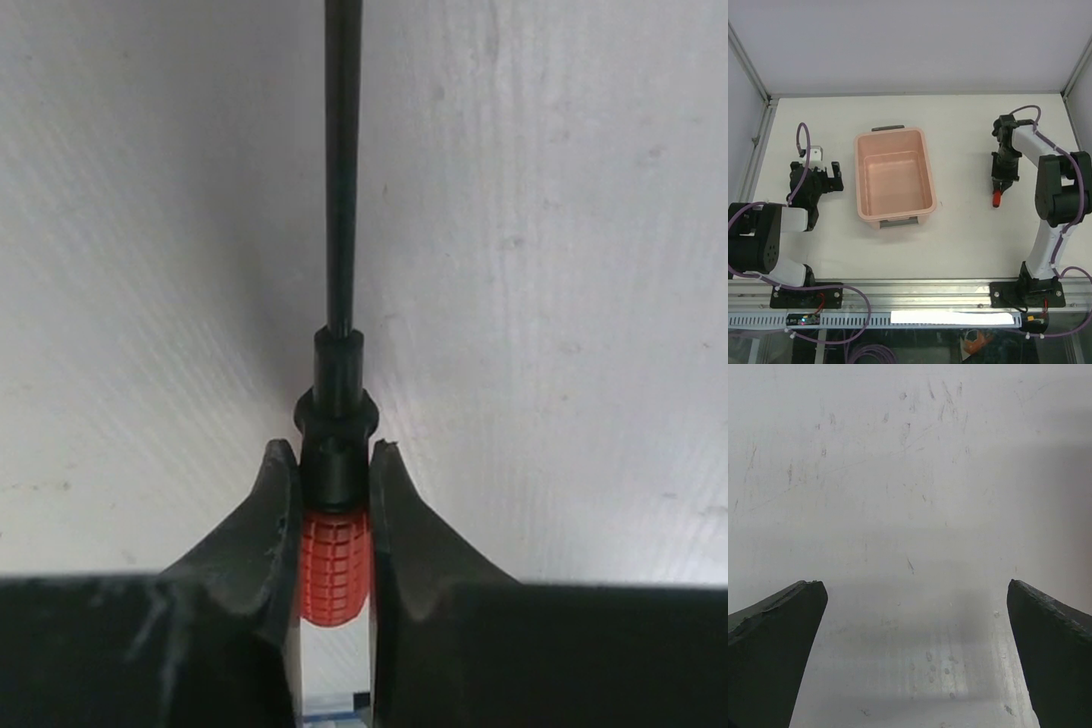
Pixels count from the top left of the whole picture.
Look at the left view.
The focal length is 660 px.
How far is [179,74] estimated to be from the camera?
103 mm

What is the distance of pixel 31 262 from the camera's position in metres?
0.128

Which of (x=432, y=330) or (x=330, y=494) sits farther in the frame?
(x=432, y=330)

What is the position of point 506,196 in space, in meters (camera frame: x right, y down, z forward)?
(0.026, -0.031, 0.122)

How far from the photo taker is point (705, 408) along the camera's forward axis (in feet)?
0.567

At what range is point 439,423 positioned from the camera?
17.1 cm

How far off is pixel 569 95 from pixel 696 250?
4.7 centimetres

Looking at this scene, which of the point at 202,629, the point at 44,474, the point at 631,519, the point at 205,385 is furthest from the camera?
the point at 631,519

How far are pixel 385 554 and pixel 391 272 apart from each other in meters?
0.066

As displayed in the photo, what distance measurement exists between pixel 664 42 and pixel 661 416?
3.94 inches

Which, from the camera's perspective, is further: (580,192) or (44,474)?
(44,474)

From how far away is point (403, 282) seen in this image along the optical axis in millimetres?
135

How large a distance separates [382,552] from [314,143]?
0.227ft

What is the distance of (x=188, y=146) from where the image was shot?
11.2 centimetres

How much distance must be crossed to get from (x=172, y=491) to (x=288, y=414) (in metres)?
0.052

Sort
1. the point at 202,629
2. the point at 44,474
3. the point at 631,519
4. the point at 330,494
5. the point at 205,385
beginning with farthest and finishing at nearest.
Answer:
the point at 631,519, the point at 44,474, the point at 205,385, the point at 330,494, the point at 202,629

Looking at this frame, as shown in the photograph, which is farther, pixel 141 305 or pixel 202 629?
pixel 141 305

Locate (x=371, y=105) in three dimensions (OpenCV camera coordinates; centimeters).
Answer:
(0.1, -4.2, 10.7)

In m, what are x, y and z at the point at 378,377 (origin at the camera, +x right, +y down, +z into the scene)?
(0.003, 0.003, 0.155)

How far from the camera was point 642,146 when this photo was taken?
4.56 inches

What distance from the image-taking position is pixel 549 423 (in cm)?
17.3

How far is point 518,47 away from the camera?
0.336ft

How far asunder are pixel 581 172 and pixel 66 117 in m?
0.089
